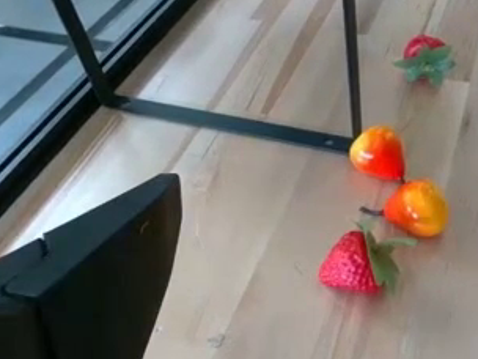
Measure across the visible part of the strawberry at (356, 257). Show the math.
True size ~ 3.5 cm
Edges: (332, 250), (398, 271)
Size in the image = sqrt((398 - 332)**2 + (271 - 250)**2) = 69 px
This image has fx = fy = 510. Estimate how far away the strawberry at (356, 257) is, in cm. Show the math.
Depth = focal length * true size / size in the image = 510 * 3.5 / 69 = 25.9 cm
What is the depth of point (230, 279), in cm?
28.5
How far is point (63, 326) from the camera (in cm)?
6.2
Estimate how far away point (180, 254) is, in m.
0.301
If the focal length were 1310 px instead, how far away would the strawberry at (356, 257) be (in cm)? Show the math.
Depth = focal length * true size / size in the image = 1310 * 3.5 / 69 = 66.4 cm
